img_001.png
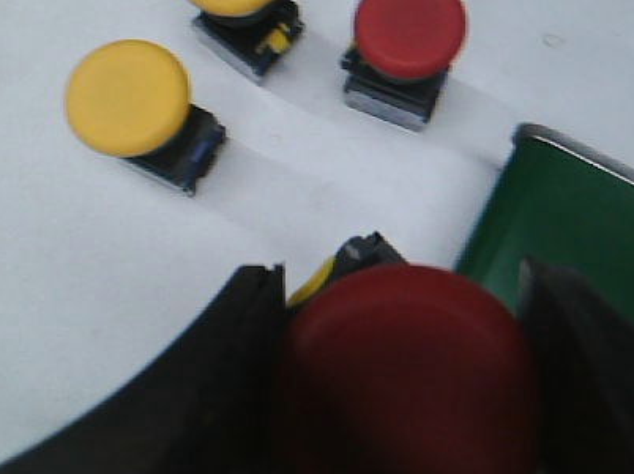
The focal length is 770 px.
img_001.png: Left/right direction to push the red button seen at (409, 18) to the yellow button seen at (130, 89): left.
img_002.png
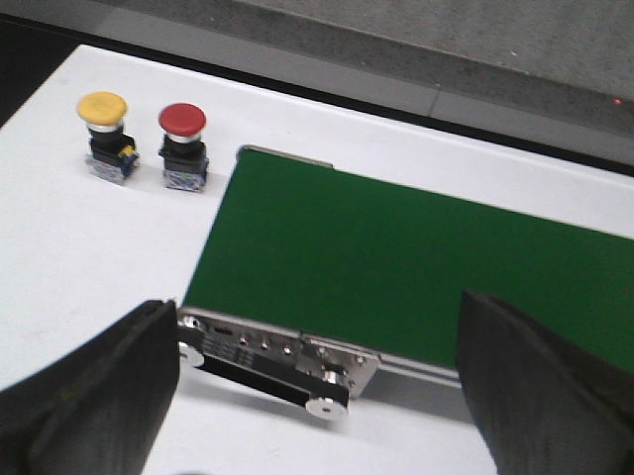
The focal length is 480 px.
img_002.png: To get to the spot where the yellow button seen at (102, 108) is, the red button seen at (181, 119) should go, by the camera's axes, 0.062m to the left, 0.007m up and 0.007m back.
